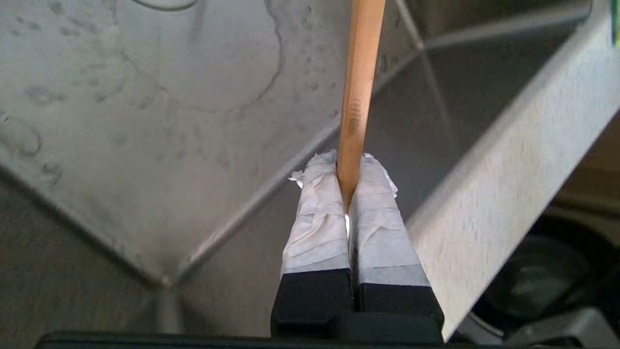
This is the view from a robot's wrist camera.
### Is the spot at (413, 35) nearer the camera than the spot at (469, 47), or is it the reverse? Return JSON.
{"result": "spot at (469, 47)"}

### Going by depth from the camera, is the spot at (224, 223) the nearer one relative to the spot at (165, 16)? Return JSON.
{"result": false}

### What's the straight distance from the spot at (413, 35) over to the spot at (529, 51) in mm? Return JSON.
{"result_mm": 178}

